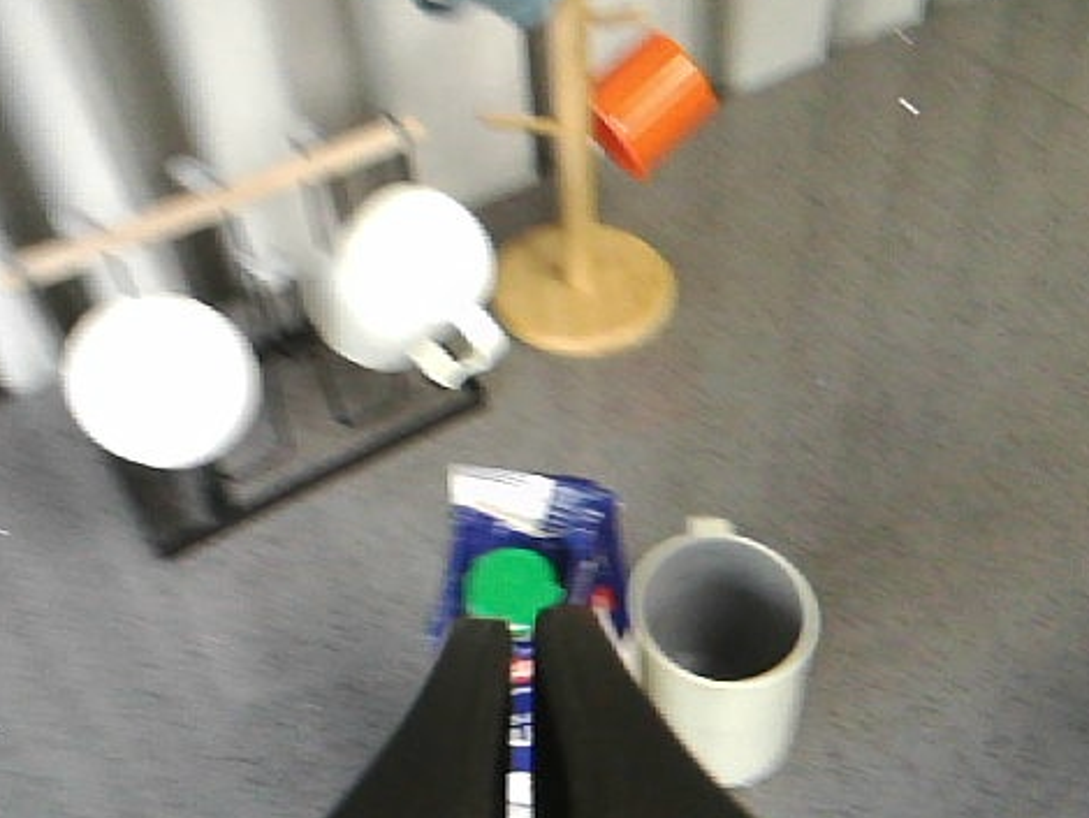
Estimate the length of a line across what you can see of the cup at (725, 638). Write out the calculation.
Real span ≈ 11.0 cm
Edges: (653, 548), (796, 727)
Span in pixels = √((796 − 653)² + (727 − 548)²) = 229 px
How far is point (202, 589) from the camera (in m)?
0.66
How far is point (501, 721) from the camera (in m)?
0.09
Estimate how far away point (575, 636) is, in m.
0.11
